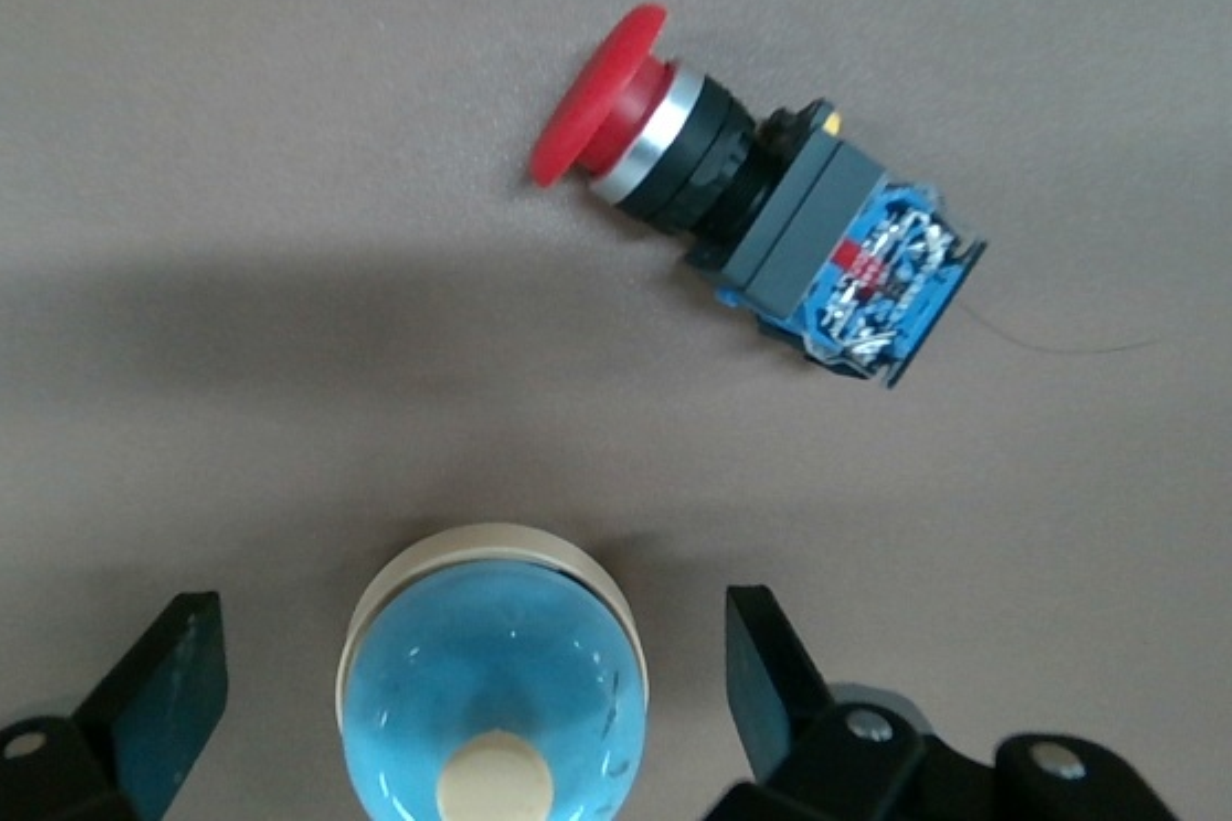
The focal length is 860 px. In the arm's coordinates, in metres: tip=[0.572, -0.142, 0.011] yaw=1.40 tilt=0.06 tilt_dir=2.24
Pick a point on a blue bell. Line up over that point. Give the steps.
Blue bell: pixel (493, 700)
Where the gripper would land: (474, 605)
Gap right in the picture: about 0.003 m
Gap up in the picture: about -0.011 m
Picture right, in the arm's axes = (cos(yaw), sin(yaw)) = (cos(1.40), sin(1.40)) = (0.170, 0.985)
Picture up, in the arm's axes = (-sin(yaw), cos(yaw)) = (-0.985, 0.170)
Move = gap right * picture right + gap up * picture up = 0.003 * (0.170, 0.985) + (-0.011) * (-0.985, 0.170) = (0.011, 0.001) m
New position = tip + move = (0.572, -0.142) + (0.011, 0.001) = (0.583, -0.141) m
Distance to move = sqrt(0.011^2 + 0.001^2) = 0.011 m
Already lined up (within 0.02 m)? 0.011 < 0.02, so yes
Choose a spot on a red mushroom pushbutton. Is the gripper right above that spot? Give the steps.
Red mushroom pushbutton: pixel (747, 193)
Where the gripper would land: (474, 605)
Gap right in the picture: about 0.050 m
Gap up in the picture: about 0.078 m
Picture right, in the arm's axes = (cos(yaw), sin(yaw)) = (cos(1.40), sin(1.40)) = (0.170, 0.985)
Picture up, in the arm's axes = (-sin(yaw), cos(yaw)) = (-0.985, 0.170)
Move = gap right * picture right + gap up * picture up = 0.050 * (0.170, 0.985) + 0.078 * (-0.985, 0.170) = (-0.068, 0.063) m
New position = tip + move = (0.572, -0.142) + (-0.068, 0.063) = (0.504, -0.079) m
Distance to move = sqrt((-0.068)^2 + 0.063^2) = 0.093 m
Lined up (within 0.02 m)? 0.093 >= 0.02, so no
